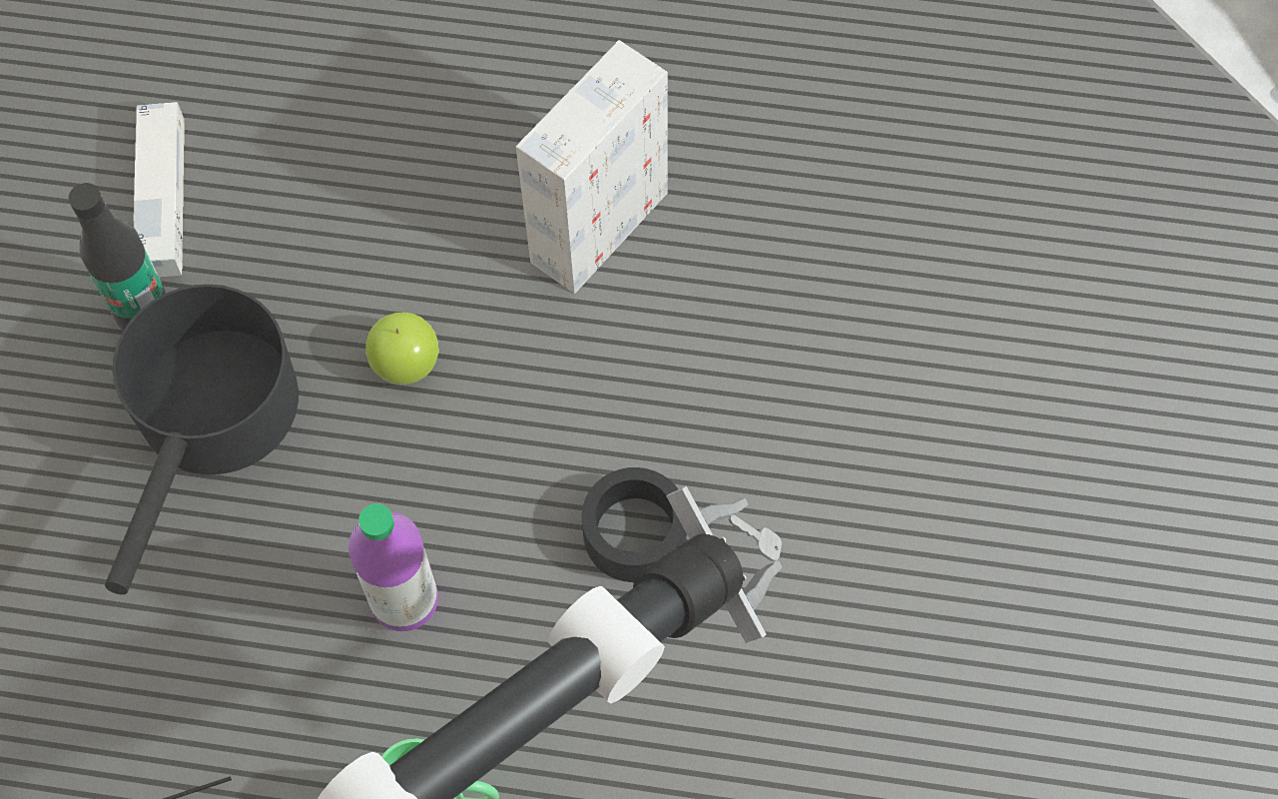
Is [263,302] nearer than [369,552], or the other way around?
[369,552]

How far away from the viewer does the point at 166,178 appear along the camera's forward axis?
2118 mm

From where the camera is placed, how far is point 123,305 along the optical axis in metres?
2.016

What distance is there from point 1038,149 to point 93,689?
113.4 centimetres

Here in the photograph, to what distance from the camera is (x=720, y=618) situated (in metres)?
1.937

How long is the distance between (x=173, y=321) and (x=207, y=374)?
6.5 centimetres

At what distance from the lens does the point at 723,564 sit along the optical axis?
1.556 metres

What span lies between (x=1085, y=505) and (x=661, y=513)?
0.423 metres

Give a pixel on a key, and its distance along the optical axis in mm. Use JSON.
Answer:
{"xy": [763, 537], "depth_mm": 1637}

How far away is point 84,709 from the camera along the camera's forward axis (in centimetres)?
190.7

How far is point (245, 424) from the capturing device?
193.4 cm

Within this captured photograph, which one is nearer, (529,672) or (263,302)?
(529,672)

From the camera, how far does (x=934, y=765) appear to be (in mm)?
1872

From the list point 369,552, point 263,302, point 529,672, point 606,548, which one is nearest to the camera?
point 529,672

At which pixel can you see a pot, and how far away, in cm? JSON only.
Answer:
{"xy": [200, 389], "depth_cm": 204.6}

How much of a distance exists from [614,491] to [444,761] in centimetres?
61.2

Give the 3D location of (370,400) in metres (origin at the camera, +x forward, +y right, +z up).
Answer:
(2.042, -0.275, -0.002)

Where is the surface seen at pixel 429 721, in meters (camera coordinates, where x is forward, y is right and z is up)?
(1.897, -0.199, -0.307)

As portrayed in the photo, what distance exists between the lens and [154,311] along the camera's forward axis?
199.7 centimetres
